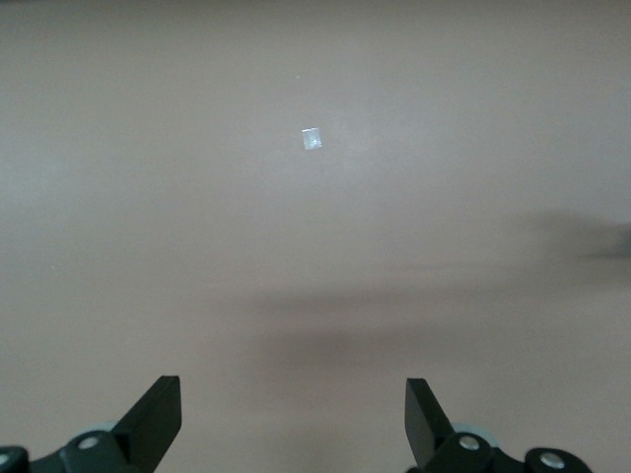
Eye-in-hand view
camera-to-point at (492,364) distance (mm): 585
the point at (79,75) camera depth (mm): 583
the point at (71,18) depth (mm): 574
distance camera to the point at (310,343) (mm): 606
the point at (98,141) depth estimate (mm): 594
